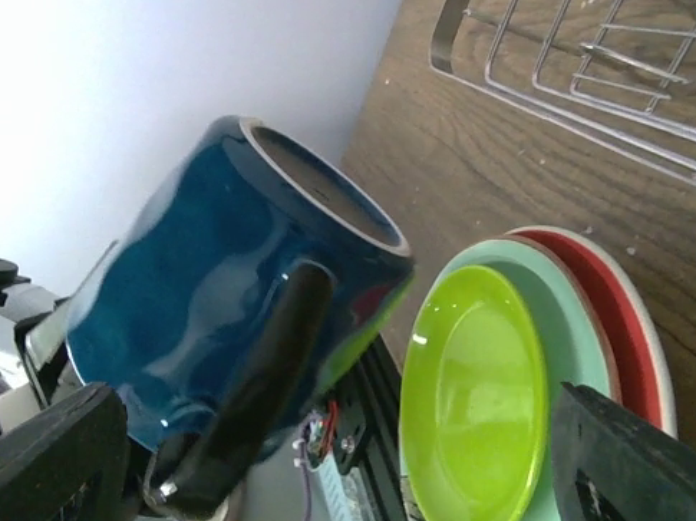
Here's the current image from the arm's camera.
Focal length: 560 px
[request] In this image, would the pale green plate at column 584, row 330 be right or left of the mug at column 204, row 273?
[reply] right
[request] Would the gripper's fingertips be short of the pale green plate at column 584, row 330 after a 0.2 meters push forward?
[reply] no
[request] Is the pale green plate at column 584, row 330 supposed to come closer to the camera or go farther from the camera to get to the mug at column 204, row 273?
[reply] closer
